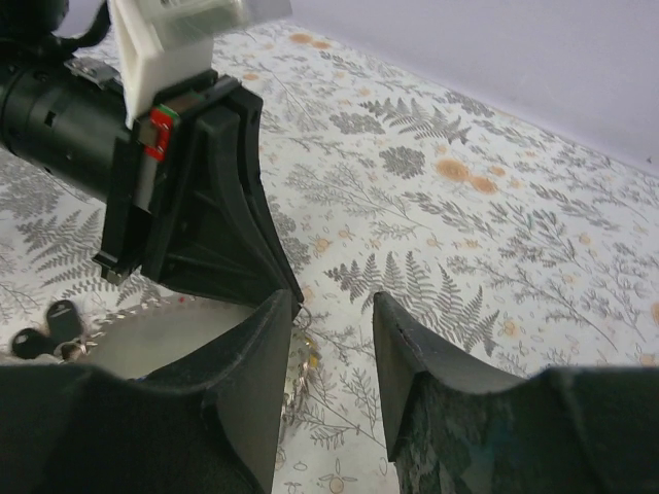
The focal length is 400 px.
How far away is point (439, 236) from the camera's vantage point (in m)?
0.41

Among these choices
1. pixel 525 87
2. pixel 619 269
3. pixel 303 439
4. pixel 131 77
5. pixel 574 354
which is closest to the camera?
pixel 131 77

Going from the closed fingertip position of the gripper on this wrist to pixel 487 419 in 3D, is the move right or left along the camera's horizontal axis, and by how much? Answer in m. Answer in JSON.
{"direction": "right", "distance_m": 0.019}

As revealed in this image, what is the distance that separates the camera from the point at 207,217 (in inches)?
7.83

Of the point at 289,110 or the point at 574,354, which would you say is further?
the point at 289,110

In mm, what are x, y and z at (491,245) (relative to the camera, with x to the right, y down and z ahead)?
(161, -6, 408)

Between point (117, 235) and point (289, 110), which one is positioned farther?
point (289, 110)

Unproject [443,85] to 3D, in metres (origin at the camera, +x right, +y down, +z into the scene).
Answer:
(0.170, -0.257, 0.621)

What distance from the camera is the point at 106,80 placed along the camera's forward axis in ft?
0.60

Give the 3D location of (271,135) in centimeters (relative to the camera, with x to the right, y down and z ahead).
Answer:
(-7.6, -14.2, 49.2)

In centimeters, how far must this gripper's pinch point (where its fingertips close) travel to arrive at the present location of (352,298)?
20.2

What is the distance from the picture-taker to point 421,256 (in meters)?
0.39

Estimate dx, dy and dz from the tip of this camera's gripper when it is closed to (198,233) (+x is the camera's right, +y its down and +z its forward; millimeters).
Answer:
(-69, -28, 58)

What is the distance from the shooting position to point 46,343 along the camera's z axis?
11.28 inches

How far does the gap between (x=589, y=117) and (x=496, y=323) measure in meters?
0.39

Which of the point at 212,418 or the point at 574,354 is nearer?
the point at 212,418

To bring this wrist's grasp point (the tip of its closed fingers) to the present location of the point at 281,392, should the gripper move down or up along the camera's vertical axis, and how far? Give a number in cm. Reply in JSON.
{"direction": "down", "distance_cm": 2.6}

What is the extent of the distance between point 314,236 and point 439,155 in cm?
21.0

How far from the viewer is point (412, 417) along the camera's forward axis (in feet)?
0.26

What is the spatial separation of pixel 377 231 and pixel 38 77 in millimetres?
295

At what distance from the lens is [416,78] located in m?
0.63

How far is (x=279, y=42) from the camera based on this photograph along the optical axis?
2.186ft

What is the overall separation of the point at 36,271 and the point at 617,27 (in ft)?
2.20

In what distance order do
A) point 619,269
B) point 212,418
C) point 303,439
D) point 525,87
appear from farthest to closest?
1. point 525,87
2. point 619,269
3. point 303,439
4. point 212,418

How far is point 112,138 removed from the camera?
0.573 ft

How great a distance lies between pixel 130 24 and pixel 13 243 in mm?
317

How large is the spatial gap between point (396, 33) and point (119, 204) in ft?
2.00
